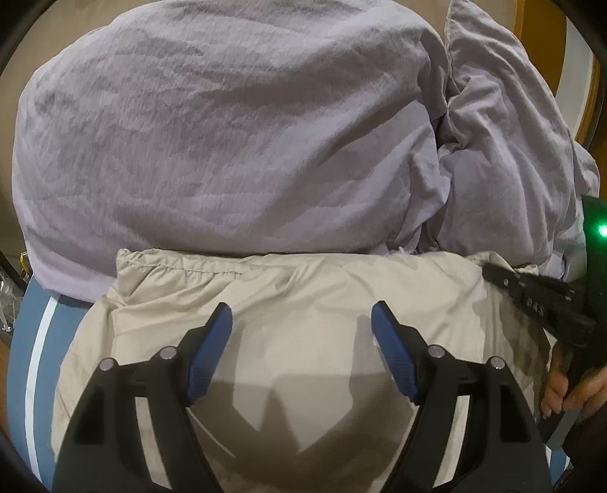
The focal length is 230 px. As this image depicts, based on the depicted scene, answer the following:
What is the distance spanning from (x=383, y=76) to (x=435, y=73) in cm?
9.0

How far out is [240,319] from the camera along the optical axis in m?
0.13

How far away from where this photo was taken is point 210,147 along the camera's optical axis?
0.14 meters

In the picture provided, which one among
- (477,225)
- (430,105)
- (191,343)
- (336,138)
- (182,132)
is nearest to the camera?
(191,343)

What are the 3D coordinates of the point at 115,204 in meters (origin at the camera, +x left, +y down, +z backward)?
(0.155, -0.036, -0.145)

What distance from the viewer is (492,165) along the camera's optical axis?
0.17 m

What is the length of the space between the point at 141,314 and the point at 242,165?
0.13 meters

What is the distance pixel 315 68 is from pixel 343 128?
0.05 meters

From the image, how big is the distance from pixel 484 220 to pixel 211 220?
0.929ft

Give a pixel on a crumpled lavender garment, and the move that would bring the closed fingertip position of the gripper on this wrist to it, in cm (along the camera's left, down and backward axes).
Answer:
[227, 132], offset (5.1, -11.3, -0.9)

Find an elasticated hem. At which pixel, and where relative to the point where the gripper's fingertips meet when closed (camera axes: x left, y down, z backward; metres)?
(303, 288), offset (-0.001, -0.007, -0.024)

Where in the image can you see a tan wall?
[57, 34]

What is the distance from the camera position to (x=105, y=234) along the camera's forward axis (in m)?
0.16

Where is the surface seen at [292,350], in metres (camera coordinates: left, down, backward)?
(0.005, 0.058, -0.122)

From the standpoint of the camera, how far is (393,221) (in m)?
0.23

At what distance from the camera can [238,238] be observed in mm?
180

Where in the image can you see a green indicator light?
(602,230)

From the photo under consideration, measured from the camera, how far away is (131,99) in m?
0.11

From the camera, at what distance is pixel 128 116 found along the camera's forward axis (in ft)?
0.37

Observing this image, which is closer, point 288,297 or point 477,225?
point 288,297
